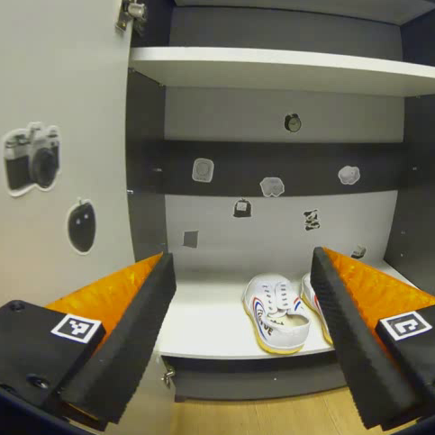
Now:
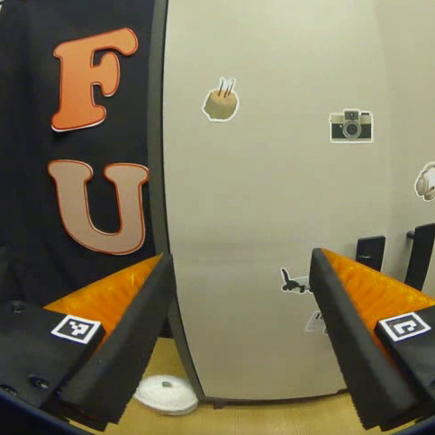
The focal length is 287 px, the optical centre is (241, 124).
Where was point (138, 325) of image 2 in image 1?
on the gripper
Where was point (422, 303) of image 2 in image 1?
on the gripper
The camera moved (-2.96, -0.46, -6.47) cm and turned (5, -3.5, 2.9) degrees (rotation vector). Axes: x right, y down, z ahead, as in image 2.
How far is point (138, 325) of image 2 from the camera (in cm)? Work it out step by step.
Match in image 1: it moves with the camera, so can't triangulate
Depth ≈ 7.7 cm
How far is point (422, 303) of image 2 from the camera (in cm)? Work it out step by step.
Match in image 1: it moves with the camera, so can't triangulate
Depth ≈ 7.2 cm
